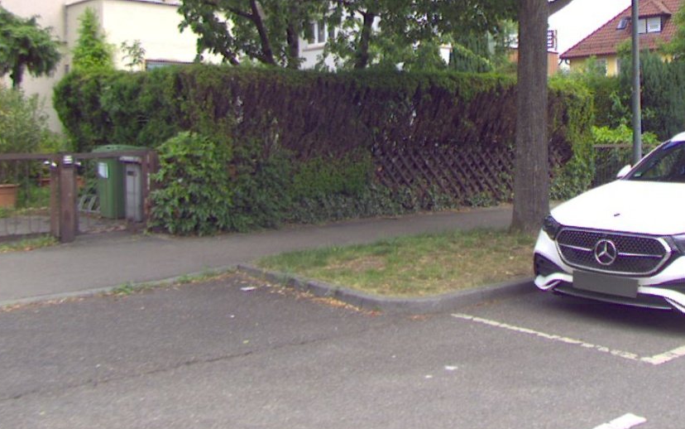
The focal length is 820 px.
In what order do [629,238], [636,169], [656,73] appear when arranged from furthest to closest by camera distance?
[656,73] → [636,169] → [629,238]

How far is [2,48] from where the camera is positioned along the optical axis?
14515mm

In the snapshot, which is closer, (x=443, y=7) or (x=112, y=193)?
(x=112, y=193)

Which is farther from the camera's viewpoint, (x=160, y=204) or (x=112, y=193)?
(x=112, y=193)

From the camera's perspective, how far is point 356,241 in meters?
9.47

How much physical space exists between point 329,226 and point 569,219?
4.95 metres

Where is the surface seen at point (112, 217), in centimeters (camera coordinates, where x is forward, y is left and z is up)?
(1160, 318, -3)

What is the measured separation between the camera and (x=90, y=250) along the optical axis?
9.21m

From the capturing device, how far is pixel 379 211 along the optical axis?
41.2 feet

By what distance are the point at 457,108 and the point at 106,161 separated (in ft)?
18.2

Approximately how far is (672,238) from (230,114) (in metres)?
6.33

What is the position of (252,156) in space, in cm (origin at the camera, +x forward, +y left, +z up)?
(1103, 119, 76)

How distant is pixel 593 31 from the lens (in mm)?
55178

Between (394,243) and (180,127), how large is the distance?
373 cm

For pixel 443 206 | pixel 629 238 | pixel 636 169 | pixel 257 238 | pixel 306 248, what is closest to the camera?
pixel 629 238

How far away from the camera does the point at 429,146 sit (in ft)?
43.4

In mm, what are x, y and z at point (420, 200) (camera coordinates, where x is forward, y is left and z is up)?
(13140, -1251, 214)

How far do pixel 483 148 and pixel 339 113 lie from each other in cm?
342

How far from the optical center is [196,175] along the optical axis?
10430mm

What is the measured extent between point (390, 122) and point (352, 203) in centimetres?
136

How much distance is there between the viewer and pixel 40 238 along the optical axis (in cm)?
952

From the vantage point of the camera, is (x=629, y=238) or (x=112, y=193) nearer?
(x=629, y=238)

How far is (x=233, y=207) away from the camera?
35.7 ft
